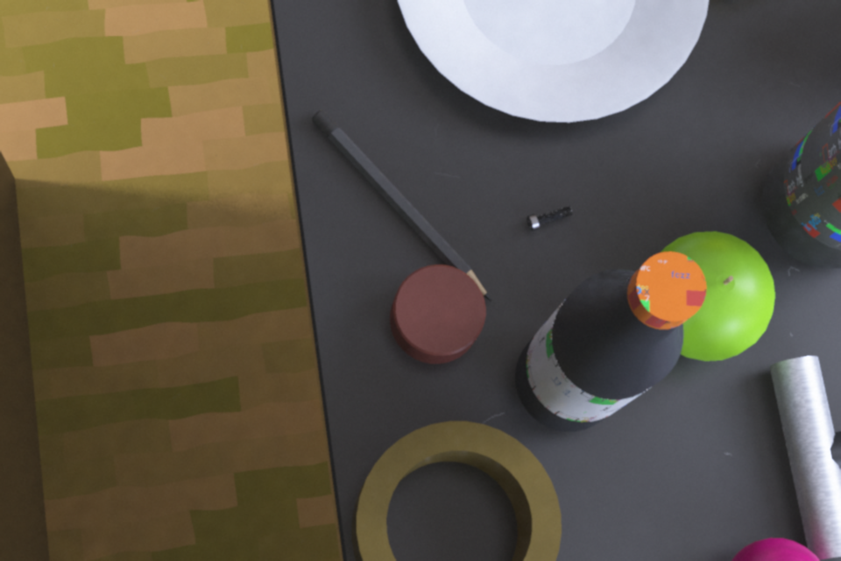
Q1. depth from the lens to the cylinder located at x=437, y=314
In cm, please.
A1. 86 cm

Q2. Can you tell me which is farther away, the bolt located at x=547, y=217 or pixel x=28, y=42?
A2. pixel x=28, y=42

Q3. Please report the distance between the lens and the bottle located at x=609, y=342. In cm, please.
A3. 71 cm

